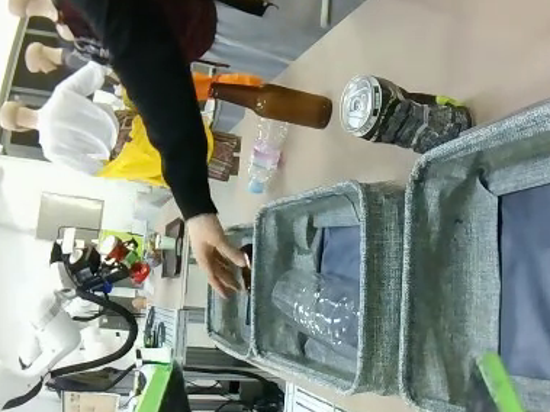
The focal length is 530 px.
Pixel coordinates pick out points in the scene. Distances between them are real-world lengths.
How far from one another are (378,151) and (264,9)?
5.575 feet

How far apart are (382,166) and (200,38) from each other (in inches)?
62.91

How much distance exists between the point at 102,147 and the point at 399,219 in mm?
2146

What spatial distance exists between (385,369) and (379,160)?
28.4cm

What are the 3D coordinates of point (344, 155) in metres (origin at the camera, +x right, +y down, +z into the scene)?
(0.101, -0.074, 0.763)

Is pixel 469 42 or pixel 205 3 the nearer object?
pixel 469 42

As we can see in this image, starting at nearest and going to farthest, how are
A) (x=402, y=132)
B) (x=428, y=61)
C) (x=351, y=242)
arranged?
(x=402, y=132) < (x=428, y=61) < (x=351, y=242)

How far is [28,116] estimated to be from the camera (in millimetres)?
2338

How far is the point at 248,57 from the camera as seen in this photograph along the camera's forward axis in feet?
7.311

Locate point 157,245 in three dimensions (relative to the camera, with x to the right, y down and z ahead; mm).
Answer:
(-617, 204, 2707)

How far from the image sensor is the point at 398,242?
0.506 m

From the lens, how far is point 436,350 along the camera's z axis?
43.7cm

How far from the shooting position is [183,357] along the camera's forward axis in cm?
228.6

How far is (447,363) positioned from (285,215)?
0.372m

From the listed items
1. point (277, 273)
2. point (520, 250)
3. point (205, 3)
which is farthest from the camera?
point (205, 3)

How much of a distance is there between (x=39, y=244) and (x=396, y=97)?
5753 millimetres

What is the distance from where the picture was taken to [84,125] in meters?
2.367

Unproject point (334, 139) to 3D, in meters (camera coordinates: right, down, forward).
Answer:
(0.090, -0.101, 0.797)

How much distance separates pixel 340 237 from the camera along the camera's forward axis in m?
0.720

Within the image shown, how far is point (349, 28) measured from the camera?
31.29 inches

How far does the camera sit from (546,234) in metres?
0.386

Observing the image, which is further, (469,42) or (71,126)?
(71,126)
